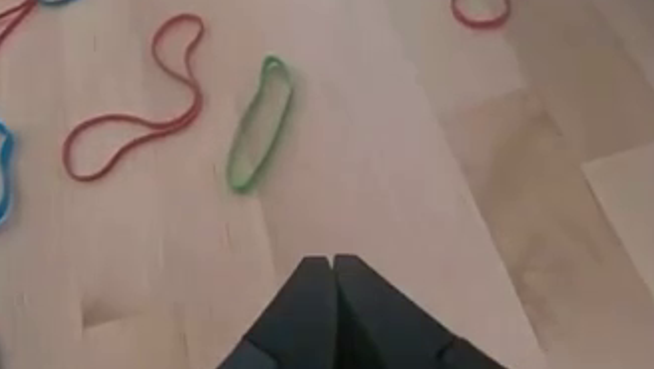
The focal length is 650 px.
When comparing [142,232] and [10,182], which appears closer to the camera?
[142,232]

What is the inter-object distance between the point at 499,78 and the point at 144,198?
0.185m

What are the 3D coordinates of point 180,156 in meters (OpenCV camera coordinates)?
(-0.076, -0.014, 0.330)

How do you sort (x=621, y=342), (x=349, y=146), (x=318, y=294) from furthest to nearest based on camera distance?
(x=349, y=146) > (x=621, y=342) > (x=318, y=294)

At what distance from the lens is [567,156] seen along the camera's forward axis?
11.86 inches

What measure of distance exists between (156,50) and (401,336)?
1.068 ft

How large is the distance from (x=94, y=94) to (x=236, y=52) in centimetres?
8.5

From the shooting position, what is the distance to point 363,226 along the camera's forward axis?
296 millimetres

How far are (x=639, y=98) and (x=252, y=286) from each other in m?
0.195

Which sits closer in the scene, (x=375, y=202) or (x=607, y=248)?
(x=607, y=248)

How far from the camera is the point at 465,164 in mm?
306

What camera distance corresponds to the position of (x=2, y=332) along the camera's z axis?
11.50 inches

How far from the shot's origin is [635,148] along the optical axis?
0.299m

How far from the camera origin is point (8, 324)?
0.294 m

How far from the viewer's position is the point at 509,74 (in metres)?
0.327

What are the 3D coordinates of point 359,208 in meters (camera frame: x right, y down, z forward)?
(0.014, 0.011, 0.301)

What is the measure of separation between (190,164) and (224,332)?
0.300 feet

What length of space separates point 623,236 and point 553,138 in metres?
0.054

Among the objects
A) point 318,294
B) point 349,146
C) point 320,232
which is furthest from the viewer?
point 349,146

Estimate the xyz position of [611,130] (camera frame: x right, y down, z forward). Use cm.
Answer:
(12.6, -2.4, 30.5)

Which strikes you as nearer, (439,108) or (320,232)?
(320,232)

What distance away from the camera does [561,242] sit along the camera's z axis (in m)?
0.281

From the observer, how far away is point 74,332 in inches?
11.34
